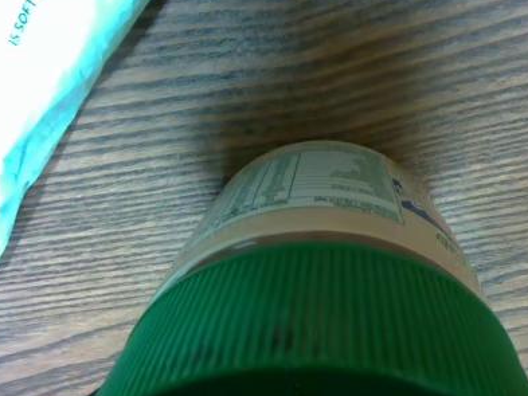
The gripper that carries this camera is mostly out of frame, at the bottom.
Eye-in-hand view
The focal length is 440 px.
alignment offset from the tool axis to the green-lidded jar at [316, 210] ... Left by 0.1 cm, up by 4.2 cm.
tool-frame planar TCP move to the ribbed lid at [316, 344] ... Left by 0.0 cm, up by 3.8 cm.
